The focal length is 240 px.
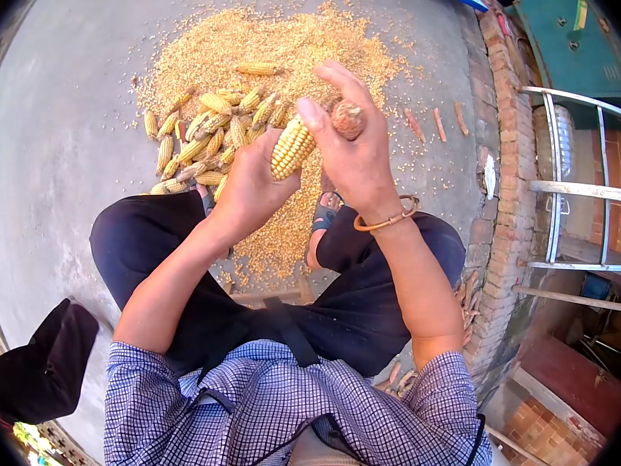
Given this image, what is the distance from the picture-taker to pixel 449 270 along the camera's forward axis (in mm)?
299

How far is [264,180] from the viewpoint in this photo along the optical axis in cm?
22.5

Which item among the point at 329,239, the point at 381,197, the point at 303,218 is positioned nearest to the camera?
the point at 381,197

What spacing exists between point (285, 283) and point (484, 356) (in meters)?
1.150

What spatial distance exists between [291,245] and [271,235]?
7.1cm

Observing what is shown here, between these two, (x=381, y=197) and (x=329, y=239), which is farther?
(x=329, y=239)

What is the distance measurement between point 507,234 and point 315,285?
87.1 cm

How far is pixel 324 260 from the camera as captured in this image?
0.613 meters

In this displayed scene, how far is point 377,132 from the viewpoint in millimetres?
179

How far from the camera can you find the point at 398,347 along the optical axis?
0.385 metres

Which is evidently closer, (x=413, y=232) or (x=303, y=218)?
(x=413, y=232)

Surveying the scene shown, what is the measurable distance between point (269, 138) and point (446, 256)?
278 millimetres

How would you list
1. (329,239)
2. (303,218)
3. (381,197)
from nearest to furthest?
(381,197)
(329,239)
(303,218)

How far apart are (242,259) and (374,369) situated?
517 millimetres

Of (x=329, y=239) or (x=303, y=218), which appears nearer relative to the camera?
(x=329, y=239)

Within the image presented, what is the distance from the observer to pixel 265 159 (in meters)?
0.220

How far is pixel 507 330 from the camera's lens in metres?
0.897

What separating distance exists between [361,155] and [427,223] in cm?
20.1

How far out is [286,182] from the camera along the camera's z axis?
9.56 inches

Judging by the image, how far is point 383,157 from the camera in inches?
7.52

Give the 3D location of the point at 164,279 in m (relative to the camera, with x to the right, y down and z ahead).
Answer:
(-0.155, 0.050, 0.217)

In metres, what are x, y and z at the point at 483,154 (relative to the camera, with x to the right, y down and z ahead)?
(0.769, -0.348, 0.816)

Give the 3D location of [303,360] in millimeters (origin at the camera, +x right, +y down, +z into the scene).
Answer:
(-11, 196, 332)
